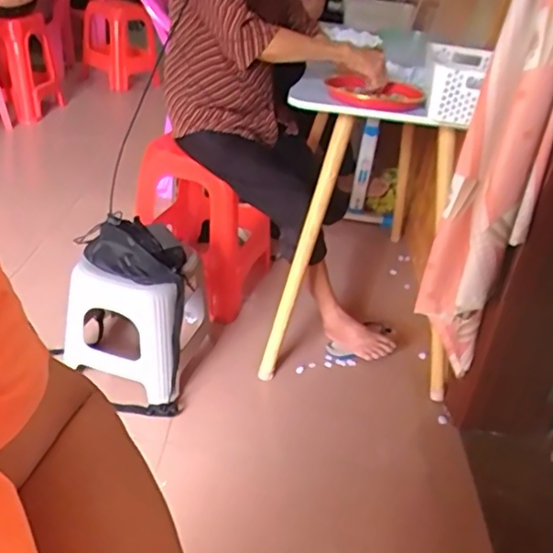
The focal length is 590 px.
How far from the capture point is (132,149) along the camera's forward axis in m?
1.748

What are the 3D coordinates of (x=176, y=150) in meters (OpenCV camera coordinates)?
(-0.275, -0.346, 1.611)

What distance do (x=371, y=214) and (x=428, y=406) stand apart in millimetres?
1102

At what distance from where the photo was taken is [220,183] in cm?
157.9

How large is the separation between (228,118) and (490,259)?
71.3cm

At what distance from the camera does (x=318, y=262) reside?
1552mm

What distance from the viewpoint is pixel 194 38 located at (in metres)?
1.365

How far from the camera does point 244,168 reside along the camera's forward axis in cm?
151.4

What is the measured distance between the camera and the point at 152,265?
4.358 feet

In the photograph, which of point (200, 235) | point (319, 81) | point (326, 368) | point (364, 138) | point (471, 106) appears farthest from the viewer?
point (364, 138)

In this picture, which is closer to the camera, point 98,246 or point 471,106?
point 471,106

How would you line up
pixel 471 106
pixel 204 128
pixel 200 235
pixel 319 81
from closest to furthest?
1. pixel 471 106
2. pixel 319 81
3. pixel 204 128
4. pixel 200 235

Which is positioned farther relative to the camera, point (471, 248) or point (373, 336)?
point (373, 336)

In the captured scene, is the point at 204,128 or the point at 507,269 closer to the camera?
the point at 507,269

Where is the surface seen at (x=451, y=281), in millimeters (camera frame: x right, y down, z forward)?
(392, 11, 1313)

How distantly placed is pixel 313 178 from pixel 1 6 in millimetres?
1727

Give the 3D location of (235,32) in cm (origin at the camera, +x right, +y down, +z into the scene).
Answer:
(-8.4, -50.4, 121.1)

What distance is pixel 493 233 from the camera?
118.0 cm

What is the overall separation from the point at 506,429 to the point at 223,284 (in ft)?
2.849

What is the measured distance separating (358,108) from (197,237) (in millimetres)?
941

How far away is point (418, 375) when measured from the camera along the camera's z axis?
5.414 ft

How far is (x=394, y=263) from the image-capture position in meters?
2.250

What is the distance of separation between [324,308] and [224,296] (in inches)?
12.17
